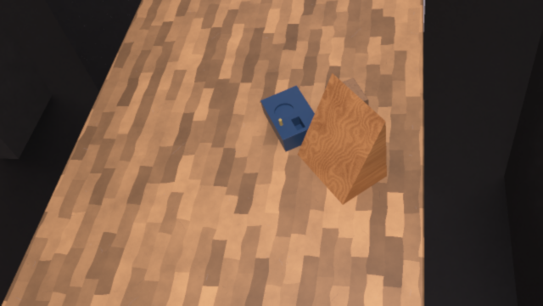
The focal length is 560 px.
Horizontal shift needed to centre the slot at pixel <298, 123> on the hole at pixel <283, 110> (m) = 0.039 m
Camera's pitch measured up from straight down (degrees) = 39 deg
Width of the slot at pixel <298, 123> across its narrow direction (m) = 0.015 m
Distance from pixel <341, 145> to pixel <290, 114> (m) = 0.138 m
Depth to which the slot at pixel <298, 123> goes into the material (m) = 0.020 m
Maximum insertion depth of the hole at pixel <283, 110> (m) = 0.004 m
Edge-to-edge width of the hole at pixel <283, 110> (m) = 0.033 m
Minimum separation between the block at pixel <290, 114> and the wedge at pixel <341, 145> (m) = 0.005 m
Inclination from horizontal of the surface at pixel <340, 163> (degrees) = 57 deg
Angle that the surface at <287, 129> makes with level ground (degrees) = 0 deg
